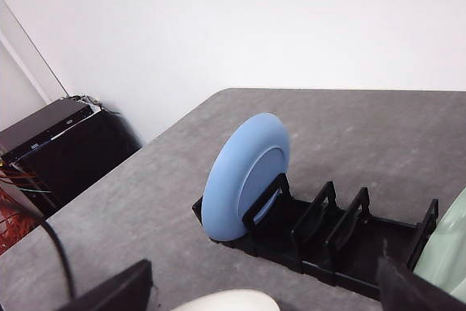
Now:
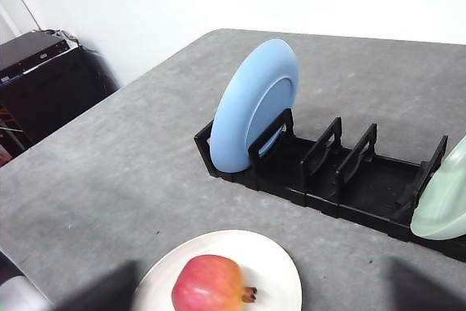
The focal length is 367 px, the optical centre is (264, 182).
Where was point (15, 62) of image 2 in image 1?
[43, 129]
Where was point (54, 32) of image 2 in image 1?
[80, 98]
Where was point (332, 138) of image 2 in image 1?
[326, 201]
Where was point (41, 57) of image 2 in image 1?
[67, 123]
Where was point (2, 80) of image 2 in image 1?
[31, 147]
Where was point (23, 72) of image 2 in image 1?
[51, 138]
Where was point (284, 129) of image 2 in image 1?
[281, 192]
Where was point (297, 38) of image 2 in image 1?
[297, 94]
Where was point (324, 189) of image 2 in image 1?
[321, 254]
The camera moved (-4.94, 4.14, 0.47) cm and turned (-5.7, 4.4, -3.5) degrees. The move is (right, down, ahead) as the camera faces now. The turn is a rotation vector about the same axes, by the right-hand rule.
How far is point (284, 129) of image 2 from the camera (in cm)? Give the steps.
Match in image 1: (281, 192)
Lens distortion: small
With the camera's turn undone = (281, 192) rotated by (5.7, -4.4, 3.5) degrees = (253, 156)
Parallax in x = 253 - 284 = -31 px
Pixels from centre = 253 - 264 = -11 px
Depth = (focal length * move right - pixels from centre * move ahead) / parallax = (367 * (-4.94) - (-11) * 0.47) / (-31) = (-1812.98 - (-5.17)) / (-31) = -1807.81 / (-31) = 58.3 cm
